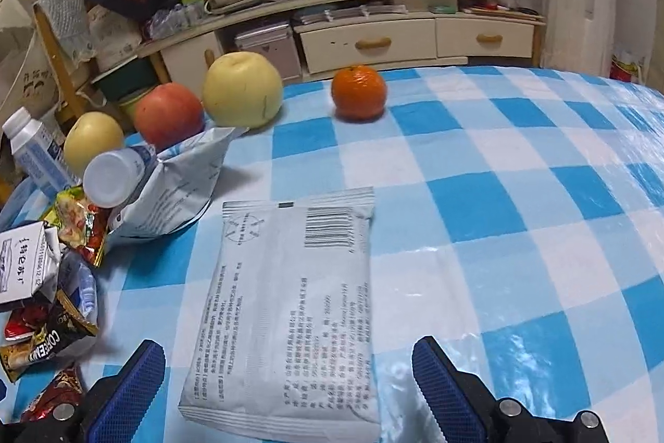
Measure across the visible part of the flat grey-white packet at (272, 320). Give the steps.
Real span ~ 8.3 cm
Edge pixels: (200, 323), (371, 318)
Span in the image = sqrt((371 - 200)**2 + (323 - 318)**2) = 171 px
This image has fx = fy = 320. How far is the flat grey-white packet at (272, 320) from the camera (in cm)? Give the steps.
Distance = focal length * real span / span in the image = 320 * 8.3 / 171 = 15.5 cm
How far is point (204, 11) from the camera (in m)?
0.96
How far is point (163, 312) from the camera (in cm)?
19.1
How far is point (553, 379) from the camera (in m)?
0.11
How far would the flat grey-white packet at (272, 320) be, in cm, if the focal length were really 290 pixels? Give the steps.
Distance = focal length * real span / span in the image = 290 * 8.3 / 171 = 14.1 cm
